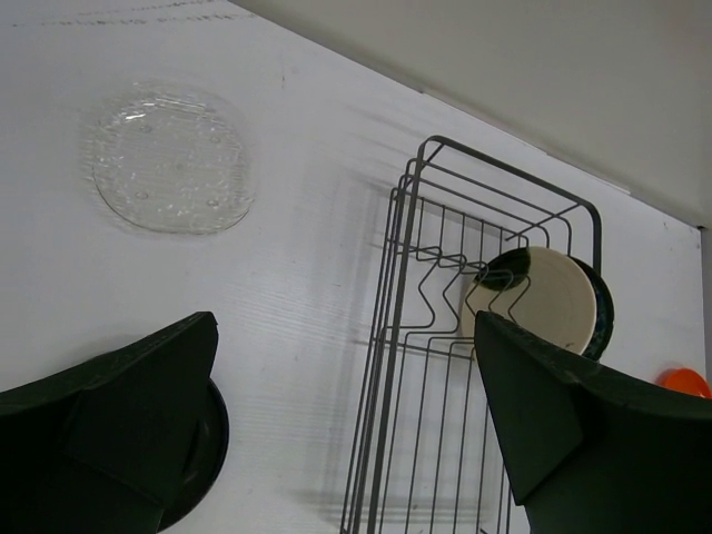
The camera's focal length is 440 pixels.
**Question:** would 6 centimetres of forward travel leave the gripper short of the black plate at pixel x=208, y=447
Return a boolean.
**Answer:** False

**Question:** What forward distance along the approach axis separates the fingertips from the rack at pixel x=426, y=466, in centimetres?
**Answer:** 5.4 centimetres

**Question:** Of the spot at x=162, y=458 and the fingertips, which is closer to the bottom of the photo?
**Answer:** The spot at x=162, y=458

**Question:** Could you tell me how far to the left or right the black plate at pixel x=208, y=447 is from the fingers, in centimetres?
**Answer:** Left: 12.6 centimetres

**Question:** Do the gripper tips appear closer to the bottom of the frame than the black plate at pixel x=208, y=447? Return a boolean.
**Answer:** False

